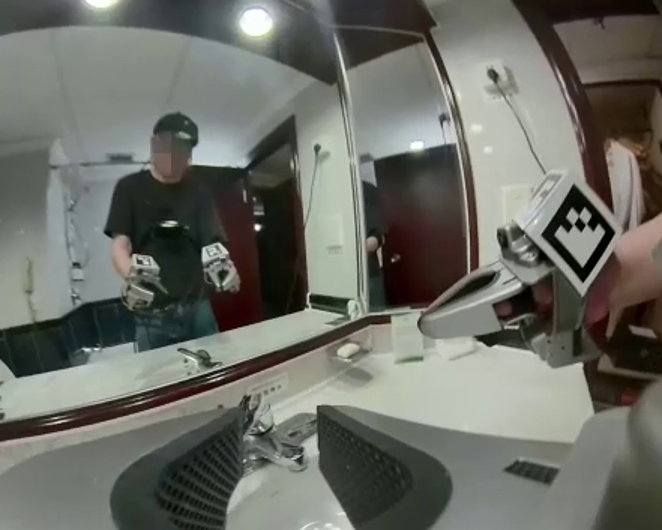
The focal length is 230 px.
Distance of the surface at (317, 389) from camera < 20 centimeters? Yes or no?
No.
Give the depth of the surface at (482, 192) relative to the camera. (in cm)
69.0 centimeters.
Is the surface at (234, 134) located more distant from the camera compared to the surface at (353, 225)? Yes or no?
Yes.
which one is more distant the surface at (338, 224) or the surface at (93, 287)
The surface at (93, 287).
